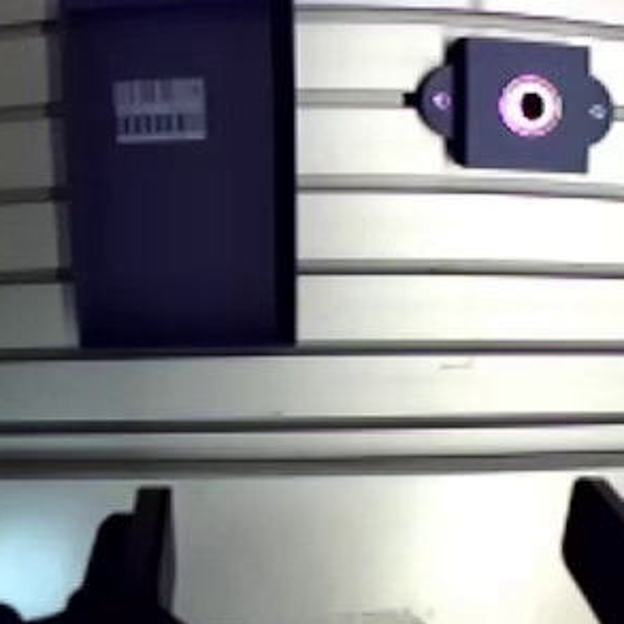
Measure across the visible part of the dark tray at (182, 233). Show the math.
Physical span ≈ 12.7 cm
Edge pixels: (64, 174), (294, 174)
Apparent span = 294 - 64 = 230 px
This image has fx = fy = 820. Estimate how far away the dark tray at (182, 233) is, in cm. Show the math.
Depth = focal length · physical span / apparent span = 820 · 12.7 / 230 = 45.3 cm
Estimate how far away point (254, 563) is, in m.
0.543
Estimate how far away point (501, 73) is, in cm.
40.4
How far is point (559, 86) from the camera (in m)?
0.404
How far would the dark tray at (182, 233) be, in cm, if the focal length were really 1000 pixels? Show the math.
Depth = focal length · physical span / apparent span = 1000 · 12.7 / 230 = 55.2 cm
